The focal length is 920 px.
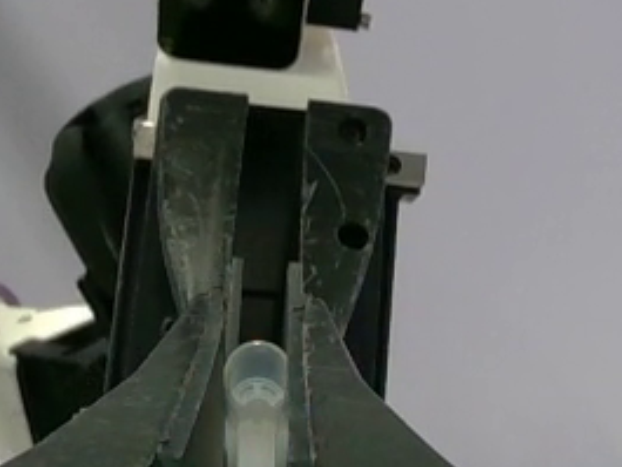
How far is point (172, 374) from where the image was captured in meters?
0.109

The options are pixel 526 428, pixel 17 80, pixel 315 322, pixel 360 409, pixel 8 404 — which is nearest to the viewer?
pixel 360 409

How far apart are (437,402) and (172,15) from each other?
0.543 meters

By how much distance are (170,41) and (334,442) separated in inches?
7.64

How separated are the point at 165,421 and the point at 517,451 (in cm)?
70.4

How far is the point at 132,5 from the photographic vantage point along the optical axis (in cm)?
64.9

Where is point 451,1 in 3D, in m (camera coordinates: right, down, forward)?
(0.101, -0.167, 0.660)

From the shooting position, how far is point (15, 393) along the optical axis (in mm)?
383

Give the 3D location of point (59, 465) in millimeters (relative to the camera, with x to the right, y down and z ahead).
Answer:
(-22, 20, 82)

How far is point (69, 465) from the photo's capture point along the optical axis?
0.268 ft

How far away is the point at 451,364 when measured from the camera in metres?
0.738

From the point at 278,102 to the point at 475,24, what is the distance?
435mm

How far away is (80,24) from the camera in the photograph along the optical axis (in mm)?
651

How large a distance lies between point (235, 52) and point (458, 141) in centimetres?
44.5

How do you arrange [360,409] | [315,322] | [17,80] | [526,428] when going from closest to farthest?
[360,409] → [315,322] → [17,80] → [526,428]

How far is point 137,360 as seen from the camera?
0.232 metres

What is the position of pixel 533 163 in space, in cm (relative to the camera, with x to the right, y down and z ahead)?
(16.8, -5.4, 69.9)

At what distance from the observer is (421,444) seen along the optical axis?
8.9 centimetres

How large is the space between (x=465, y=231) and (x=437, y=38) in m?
0.149

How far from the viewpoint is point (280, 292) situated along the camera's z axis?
23.9 cm

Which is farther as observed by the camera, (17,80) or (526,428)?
(526,428)

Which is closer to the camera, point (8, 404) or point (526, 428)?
point (8, 404)
